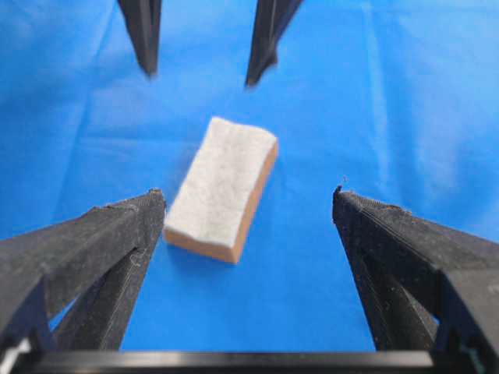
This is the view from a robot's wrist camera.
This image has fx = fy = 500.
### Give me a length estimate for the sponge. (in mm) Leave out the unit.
106

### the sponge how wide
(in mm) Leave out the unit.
60

